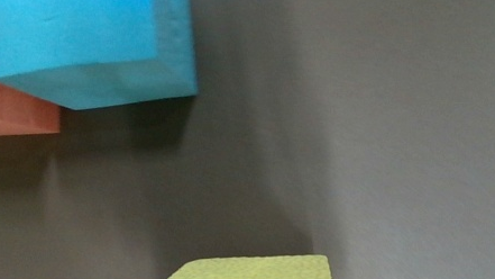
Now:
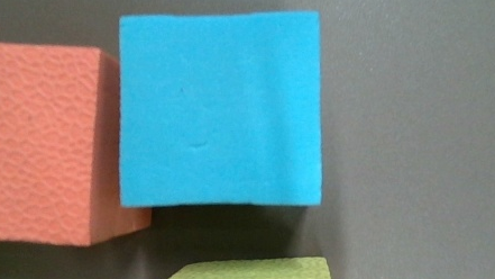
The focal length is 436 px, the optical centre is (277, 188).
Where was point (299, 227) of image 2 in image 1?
[190, 121]
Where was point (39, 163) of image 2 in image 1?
out of view
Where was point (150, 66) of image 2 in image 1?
out of view
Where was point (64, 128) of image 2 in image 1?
out of view
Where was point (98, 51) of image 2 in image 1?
out of view
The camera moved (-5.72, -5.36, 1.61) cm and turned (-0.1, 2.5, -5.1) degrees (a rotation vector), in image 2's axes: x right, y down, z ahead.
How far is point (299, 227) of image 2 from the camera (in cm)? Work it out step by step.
Same point in image 1: (190, 121)
Lens distortion: small
Without the rotation = (190, 121) rotated by (0.1, -2.5, 5.1) degrees = (176, 111)
Disparity in x = 176 − 299 = -123 px
Pixels from centre = 176 − 277 = -101 px
Depth = (focal length × move right − pixels from centre × move ahead) / disparity = (436 × (-5.72) − (-101) × 1.61) / (-123) = (-2493.92 − (-162.61)) / (-123) = -2331.31 / (-123) = 19.0 cm
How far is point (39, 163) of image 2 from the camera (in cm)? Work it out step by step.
Same point in image 1: out of view, so can't triangulate
Depth by eye ≈ 12.9 cm
